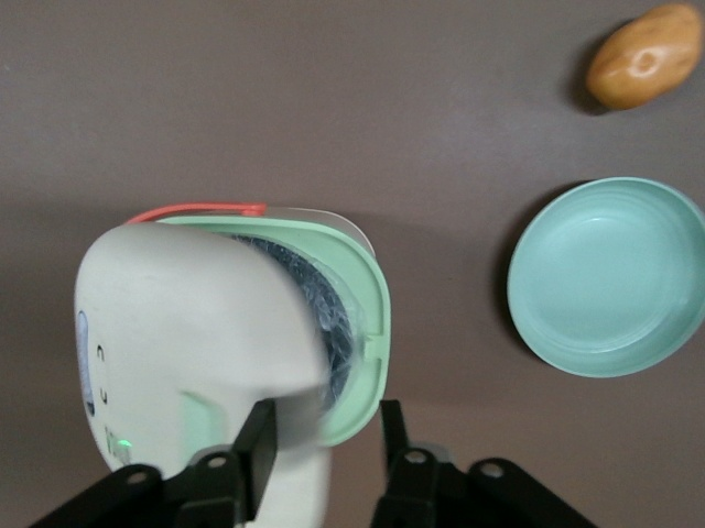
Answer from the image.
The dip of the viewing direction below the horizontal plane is 78 degrees.
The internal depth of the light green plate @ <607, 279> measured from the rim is 16 mm.
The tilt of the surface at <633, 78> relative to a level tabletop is 22 degrees.
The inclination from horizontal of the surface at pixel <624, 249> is 1 degree.
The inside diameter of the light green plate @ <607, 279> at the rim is 192 mm.
